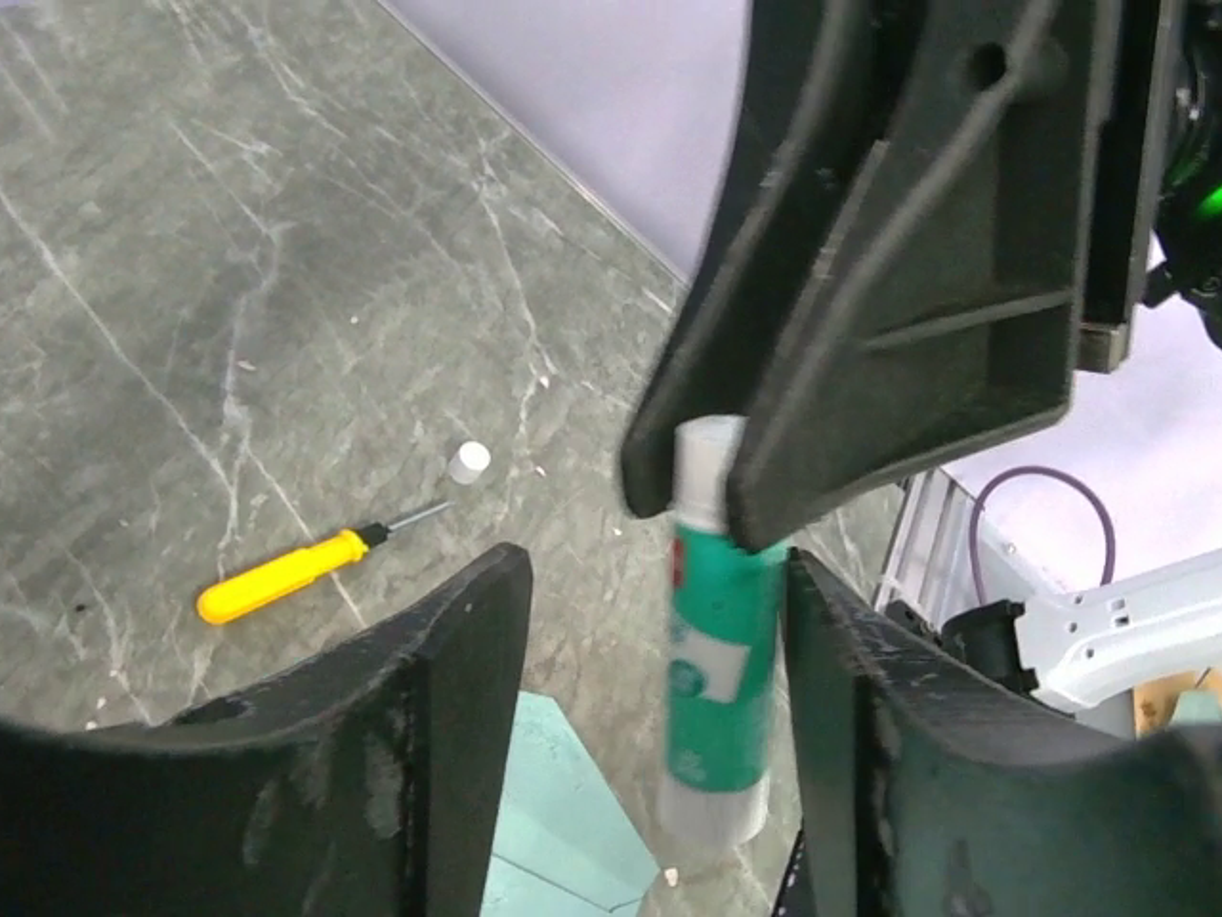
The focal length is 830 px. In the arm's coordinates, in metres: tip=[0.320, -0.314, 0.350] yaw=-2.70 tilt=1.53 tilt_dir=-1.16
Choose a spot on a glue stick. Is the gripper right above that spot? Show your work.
Glue stick: pixel (728, 581)
Going straight down, the gripper lands at: (655, 560)
Error right in the image ~ 0.000 m
Error up in the image ~ -0.014 m
Image right, in the arm's axes = (cos(yaw), sin(yaw)) = (cos(-2.70), sin(-2.70)) = (-0.904, -0.427)
Image up, in the arm's axes = (-sin(yaw), cos(yaw)) = (0.427, -0.904)
Move = error right * image right + error up * image up = 0.000 * (-0.904, -0.427) + (-0.014) * (0.427, -0.904) = (-0.006, 0.013) m
New position = tip + move = (0.320, -0.314) + (-0.006, 0.013) = (0.314, -0.301) m
Length of the move = sqrt((-0.006)**2 + 0.013**2) = 0.014 m
Lined up (within 0.02 m)? 0.014 < 0.02, so yes
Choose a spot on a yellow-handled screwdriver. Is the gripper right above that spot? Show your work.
Yellow-handled screwdriver: pixel (277, 577)
Going straight down, the gripper lands at: (655, 560)
Error right in the image ~ -0.042 m
Error up in the image ~ 0.124 m, after correcting for the viewing angle (in raw pixels, the point is below the landing spot)
Image right, in the arm's axes = (cos(yaw), sin(yaw)) = (cos(-2.70), sin(-2.70)) = (-0.904, -0.427)
Image up, in the arm's axes = (-sin(yaw), cos(yaw)) = (0.427, -0.904)
Move = error right * image right + error up * image up = -0.042 * (-0.904, -0.427) + 0.124 * (0.427, -0.904) = (0.091, -0.094) m
New position = tip + move = (0.320, -0.314) + (0.091, -0.094) = (0.411, -0.408) m
Length of the move = sqrt(0.091**2 + (-0.094)**2) = 0.131 m
Lined up (within 0.02 m)? 0.131 >= 0.02, so no
